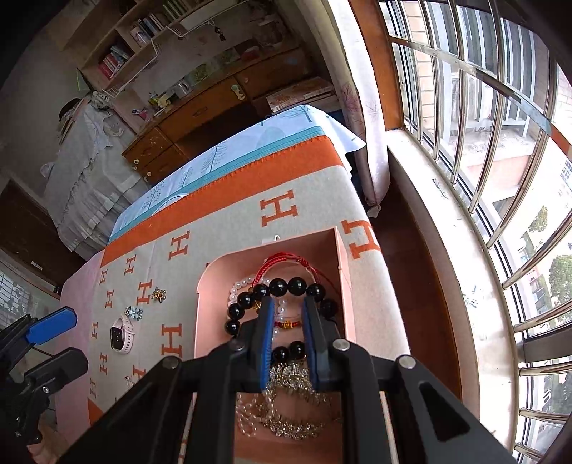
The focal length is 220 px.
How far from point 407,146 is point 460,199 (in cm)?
31.3

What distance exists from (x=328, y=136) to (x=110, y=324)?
539mm

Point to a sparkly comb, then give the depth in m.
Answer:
(297, 382), 0.146 m

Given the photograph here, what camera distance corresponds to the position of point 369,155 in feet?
2.146

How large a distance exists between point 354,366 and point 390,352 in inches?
4.11

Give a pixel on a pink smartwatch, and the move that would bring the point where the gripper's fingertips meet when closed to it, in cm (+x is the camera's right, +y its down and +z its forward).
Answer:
[121,334], offset (-29.7, 12.1, 15.5)

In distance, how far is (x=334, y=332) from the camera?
0.296 feet

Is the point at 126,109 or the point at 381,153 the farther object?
the point at 126,109

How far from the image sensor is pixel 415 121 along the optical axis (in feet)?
2.062

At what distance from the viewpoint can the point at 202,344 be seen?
167mm

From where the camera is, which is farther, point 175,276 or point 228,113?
point 228,113

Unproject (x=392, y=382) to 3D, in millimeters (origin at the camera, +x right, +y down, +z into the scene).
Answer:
(39, 50, 62)

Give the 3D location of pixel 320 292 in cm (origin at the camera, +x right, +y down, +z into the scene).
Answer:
(2.6, 3.5, 16.4)

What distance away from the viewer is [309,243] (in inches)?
6.82

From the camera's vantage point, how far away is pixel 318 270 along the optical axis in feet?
0.600

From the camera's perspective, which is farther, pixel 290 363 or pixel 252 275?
pixel 252 275

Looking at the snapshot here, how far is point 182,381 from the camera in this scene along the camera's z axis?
0.061 meters

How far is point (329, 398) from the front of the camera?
0.133 m

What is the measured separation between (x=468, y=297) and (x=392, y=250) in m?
0.440

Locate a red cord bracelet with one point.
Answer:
(285, 257)
